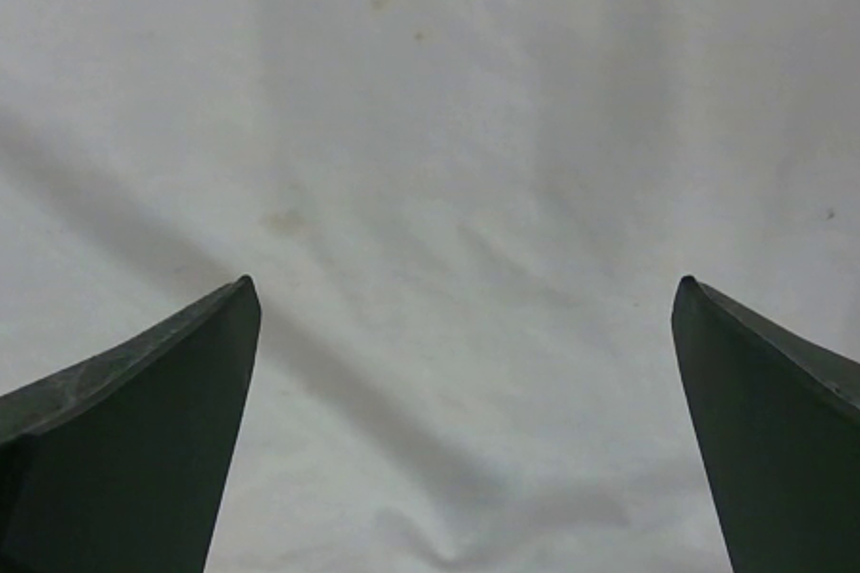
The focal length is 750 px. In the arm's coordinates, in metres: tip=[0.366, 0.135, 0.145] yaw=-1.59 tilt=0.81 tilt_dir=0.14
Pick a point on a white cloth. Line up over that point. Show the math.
White cloth: pixel (465, 42)
Where the gripper would land: (523, 230)
Offset right in the picture ≈ -0.021 m
Offset up in the picture ≈ 0.070 m
Picture right, in the arm's axes = (cos(yaw), sin(yaw)) = (cos(-1.59), sin(-1.59)) = (-0.019, -1.000)
Picture up, in the arm's axes = (-sin(yaw), cos(yaw)) = (1.000, -0.019)
Move = offset right × picture right + offset up × picture up = -0.021 × (-0.019, -1.000) + 0.070 × (1.000, -0.019) = (0.070, 0.020) m
New position = tip + move = (0.366, 0.135) + (0.070, 0.020) = (0.436, 0.155) m
Length of the move = √(0.070² + 0.020²) = 0.073 m
Lined up to begin with (within 0.02 m)? 0.073 ≥ 0.02, so no
